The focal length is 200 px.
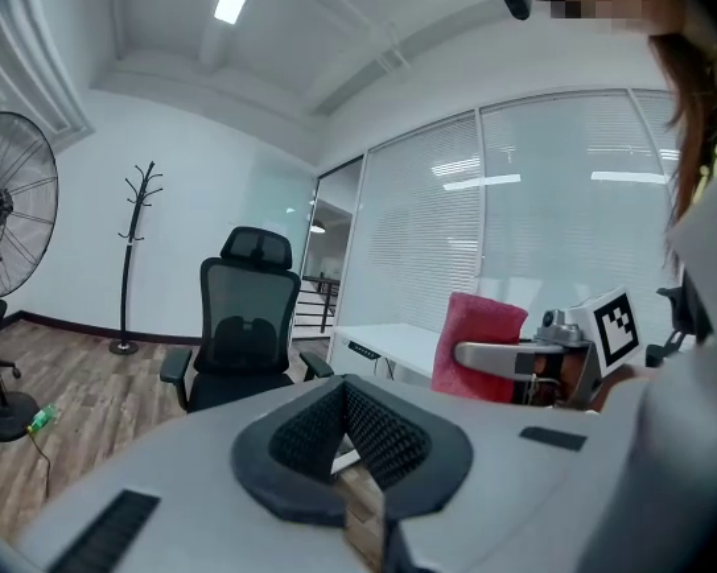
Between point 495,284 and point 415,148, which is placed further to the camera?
point 415,148

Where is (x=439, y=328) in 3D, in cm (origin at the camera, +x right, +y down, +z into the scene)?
(49.8, 25.9, 119.5)

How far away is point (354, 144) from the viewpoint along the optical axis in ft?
6.387

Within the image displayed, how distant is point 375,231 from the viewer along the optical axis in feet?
5.327

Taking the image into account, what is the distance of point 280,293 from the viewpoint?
1.037m

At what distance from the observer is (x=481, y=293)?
3.368 feet

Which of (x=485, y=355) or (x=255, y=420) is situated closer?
(x=255, y=420)

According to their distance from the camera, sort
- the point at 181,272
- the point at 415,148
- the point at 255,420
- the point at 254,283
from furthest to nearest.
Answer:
1. the point at 181,272
2. the point at 415,148
3. the point at 254,283
4. the point at 255,420

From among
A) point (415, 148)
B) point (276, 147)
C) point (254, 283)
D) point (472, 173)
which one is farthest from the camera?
point (276, 147)

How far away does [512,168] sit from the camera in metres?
0.907

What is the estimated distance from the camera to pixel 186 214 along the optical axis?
59.12 inches

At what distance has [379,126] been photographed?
1710mm

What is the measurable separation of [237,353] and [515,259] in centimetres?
149.1

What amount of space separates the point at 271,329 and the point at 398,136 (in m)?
1.822

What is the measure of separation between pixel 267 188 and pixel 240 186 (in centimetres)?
31.0

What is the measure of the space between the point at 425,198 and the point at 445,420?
58.92 inches

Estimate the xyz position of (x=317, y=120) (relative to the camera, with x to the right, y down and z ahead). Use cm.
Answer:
(-55.0, -241.4, 231.6)

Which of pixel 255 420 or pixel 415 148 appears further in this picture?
pixel 415 148

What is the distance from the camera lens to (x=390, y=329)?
1.053 metres

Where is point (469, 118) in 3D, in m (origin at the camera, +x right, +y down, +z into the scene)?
(0.828, -1.183, 1.070)

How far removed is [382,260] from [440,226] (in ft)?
1.667

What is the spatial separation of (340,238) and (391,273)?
4.874 ft

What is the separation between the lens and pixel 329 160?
2.238 metres
